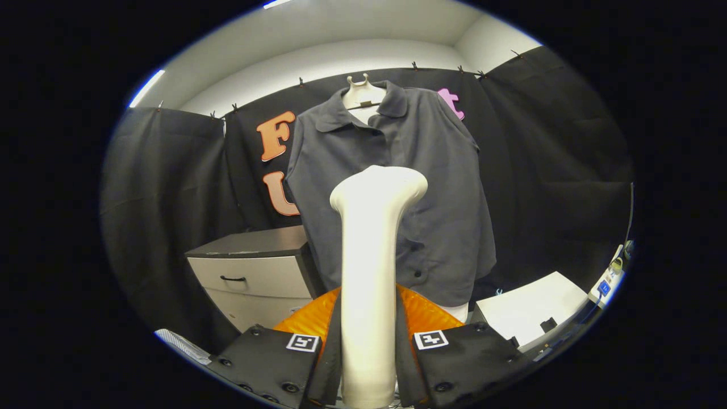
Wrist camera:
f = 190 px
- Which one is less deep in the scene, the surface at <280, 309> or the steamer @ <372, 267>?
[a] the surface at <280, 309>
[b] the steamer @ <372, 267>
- [b]
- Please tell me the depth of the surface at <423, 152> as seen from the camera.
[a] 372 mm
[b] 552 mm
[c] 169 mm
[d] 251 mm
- [a]
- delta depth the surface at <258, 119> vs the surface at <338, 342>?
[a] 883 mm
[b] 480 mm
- [a]
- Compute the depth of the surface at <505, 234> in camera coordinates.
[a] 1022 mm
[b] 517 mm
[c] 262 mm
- [a]
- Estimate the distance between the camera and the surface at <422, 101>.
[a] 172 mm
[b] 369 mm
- [b]
